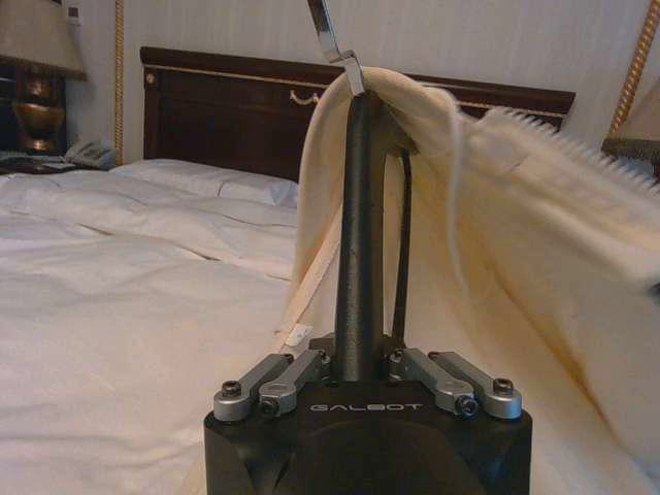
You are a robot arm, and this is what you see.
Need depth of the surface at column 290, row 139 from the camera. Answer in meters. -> 1.90
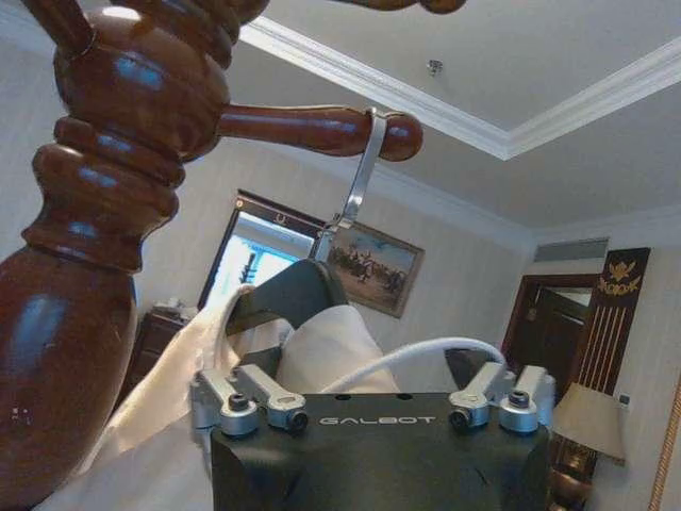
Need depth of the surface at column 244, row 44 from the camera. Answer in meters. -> 2.31
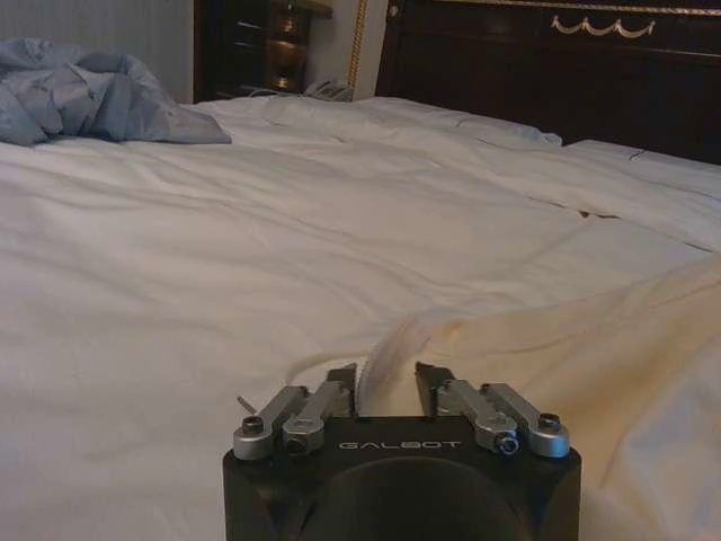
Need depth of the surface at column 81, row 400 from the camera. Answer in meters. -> 0.20
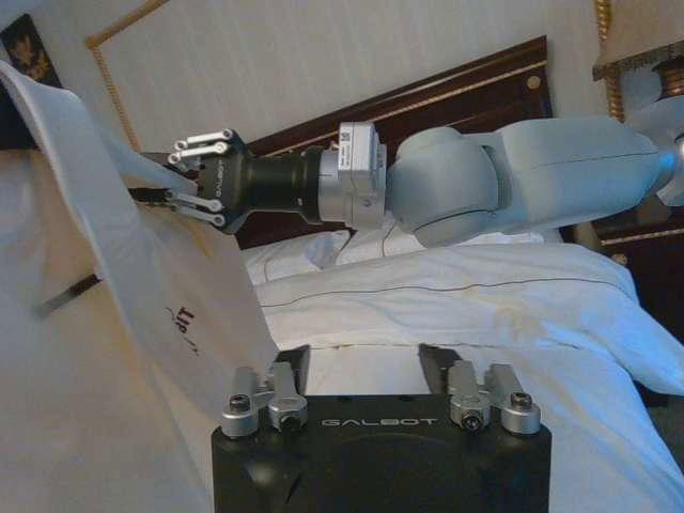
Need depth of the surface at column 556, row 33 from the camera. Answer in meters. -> 1.54
